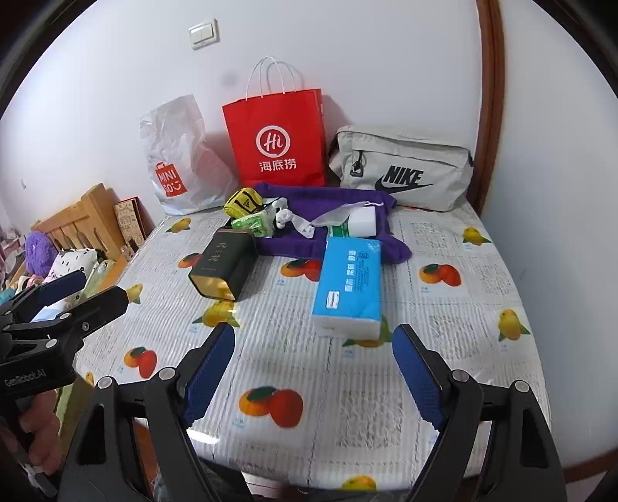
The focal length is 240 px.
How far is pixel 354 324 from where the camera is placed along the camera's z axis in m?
0.29

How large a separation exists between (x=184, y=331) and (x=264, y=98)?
1.683 ft

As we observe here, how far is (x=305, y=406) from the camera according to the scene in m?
0.26

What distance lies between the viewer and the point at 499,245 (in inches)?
22.12

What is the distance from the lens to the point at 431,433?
20.7 centimetres

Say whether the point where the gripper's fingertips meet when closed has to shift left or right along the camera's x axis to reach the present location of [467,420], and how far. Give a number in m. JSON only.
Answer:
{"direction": "right", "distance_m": 0.045}

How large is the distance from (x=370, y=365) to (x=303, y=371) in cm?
9.0

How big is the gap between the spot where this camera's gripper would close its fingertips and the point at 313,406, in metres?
0.19

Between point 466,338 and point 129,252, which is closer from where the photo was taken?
point 466,338

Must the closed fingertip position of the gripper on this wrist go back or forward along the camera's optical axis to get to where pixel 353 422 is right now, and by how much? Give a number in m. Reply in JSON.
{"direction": "forward", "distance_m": 0.105}

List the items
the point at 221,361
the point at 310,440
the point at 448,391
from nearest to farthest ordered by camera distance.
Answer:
the point at 448,391 → the point at 221,361 → the point at 310,440

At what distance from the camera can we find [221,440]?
0.728ft

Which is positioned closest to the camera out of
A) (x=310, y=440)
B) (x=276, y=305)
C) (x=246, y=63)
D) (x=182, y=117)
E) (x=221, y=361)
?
(x=221, y=361)

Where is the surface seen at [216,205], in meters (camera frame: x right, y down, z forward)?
(-0.268, -0.157, 0.599)

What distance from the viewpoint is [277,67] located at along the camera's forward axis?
47.3 centimetres

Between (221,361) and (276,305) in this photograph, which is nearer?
(221,361)

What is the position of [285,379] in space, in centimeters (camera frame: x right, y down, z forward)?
(-3.8, 15.4, 28.5)

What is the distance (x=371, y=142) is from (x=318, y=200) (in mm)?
194

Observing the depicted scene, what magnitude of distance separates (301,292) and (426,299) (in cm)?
20.8

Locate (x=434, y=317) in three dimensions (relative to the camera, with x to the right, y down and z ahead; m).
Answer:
(0.186, 0.084, 0.328)

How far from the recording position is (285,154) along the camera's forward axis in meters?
0.54

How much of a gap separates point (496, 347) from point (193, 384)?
387 mm

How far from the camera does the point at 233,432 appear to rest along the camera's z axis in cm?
23.1

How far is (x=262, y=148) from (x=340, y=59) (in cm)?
32.7

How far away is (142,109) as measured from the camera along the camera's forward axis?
20.54 inches

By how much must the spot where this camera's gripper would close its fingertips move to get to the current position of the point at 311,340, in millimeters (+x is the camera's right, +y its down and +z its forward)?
(-5, 73, 195)

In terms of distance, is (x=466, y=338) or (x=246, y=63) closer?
(x=466, y=338)
